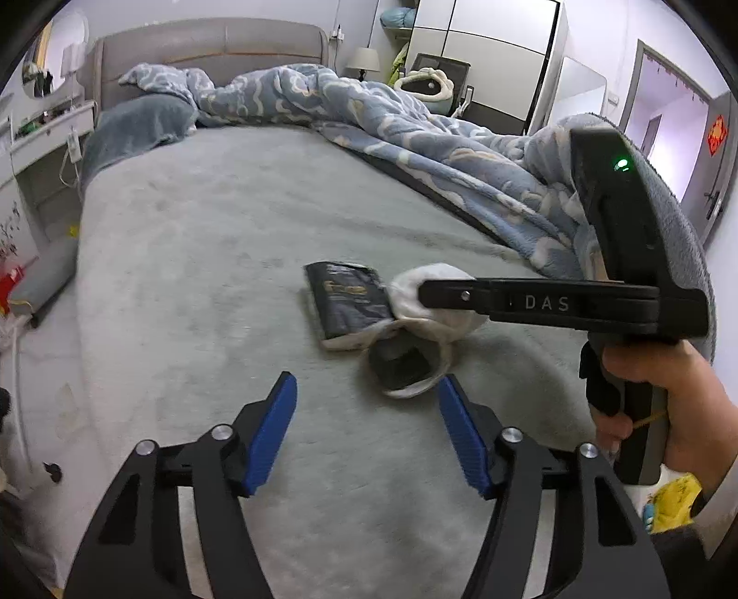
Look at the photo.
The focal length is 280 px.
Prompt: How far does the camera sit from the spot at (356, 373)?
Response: 0.177 m

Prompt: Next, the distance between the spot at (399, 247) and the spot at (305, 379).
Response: 0.180 m

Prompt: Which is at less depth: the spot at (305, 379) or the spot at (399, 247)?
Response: The spot at (305, 379)

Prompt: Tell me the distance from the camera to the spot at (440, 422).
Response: 0.159 m

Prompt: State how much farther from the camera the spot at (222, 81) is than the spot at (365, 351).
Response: 0.828 m

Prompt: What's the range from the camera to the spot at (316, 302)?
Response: 0.193 m

